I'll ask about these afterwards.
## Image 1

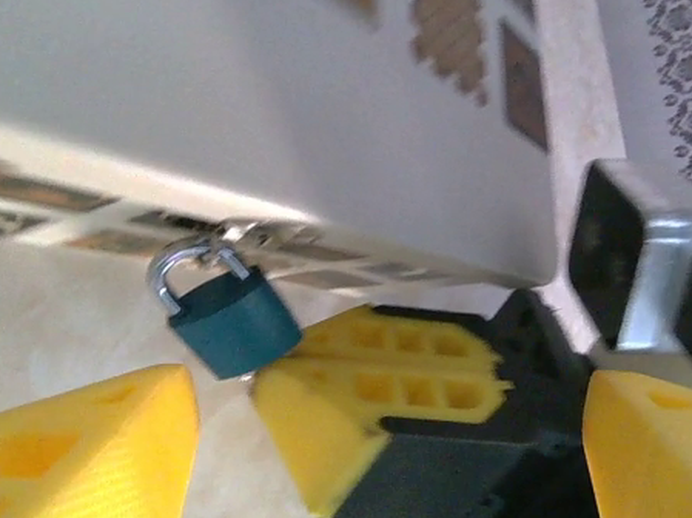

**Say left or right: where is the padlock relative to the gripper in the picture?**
Left.

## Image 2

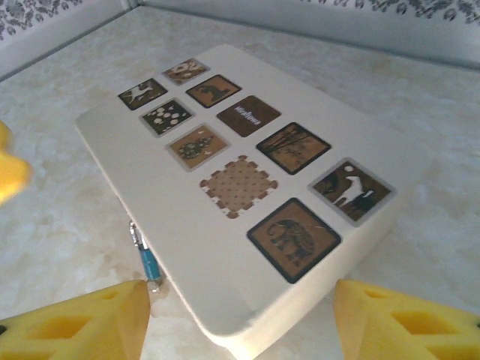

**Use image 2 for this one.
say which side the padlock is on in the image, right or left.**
Left.

